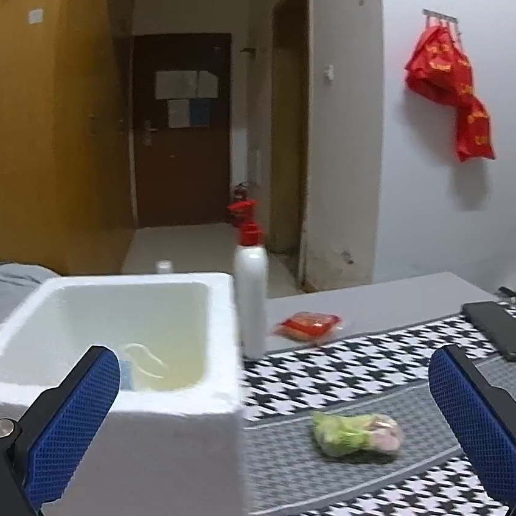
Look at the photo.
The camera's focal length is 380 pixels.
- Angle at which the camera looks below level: 20 deg
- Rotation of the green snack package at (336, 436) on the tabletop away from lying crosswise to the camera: 12 deg
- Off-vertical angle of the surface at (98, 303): 7 deg
